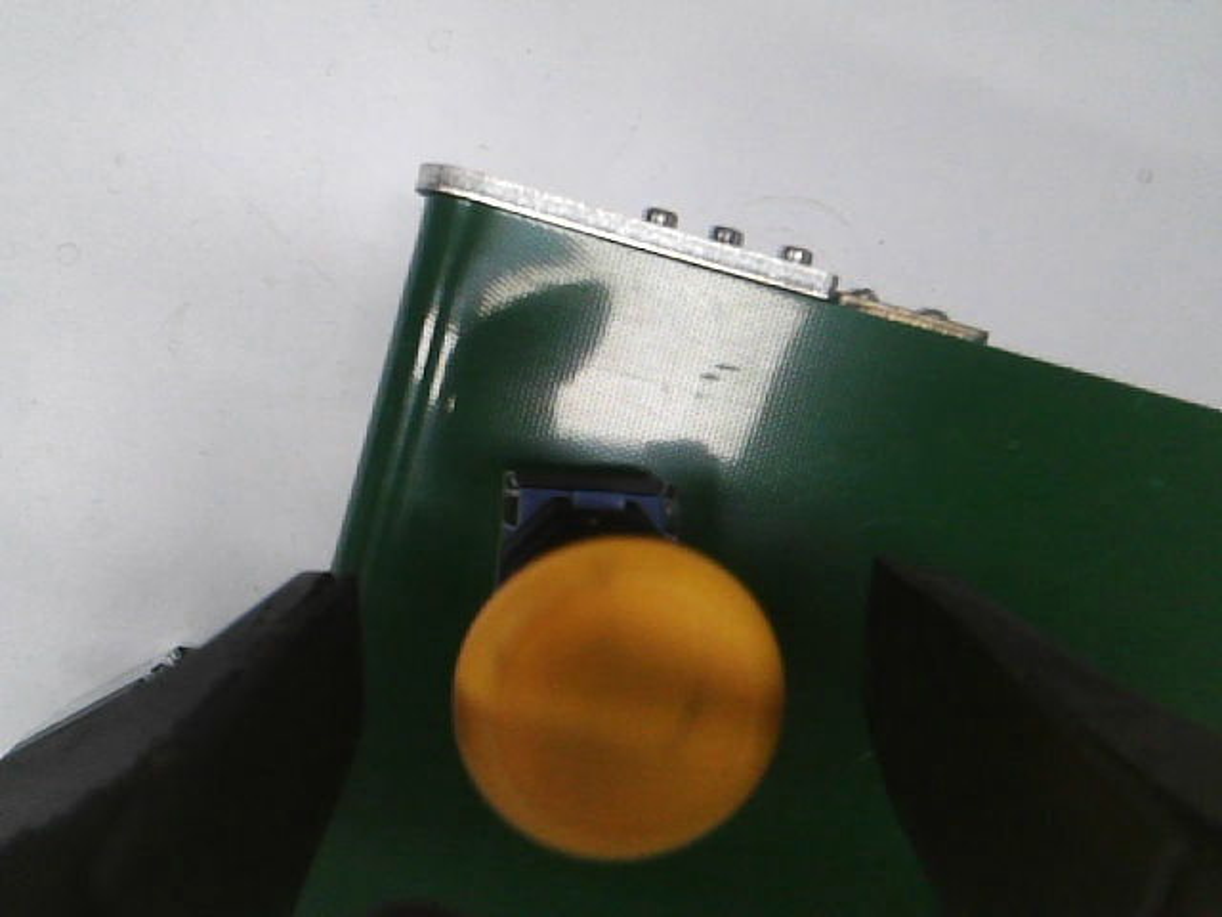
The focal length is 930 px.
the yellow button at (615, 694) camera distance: 10.6 cm
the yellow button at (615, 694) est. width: 3.9 cm
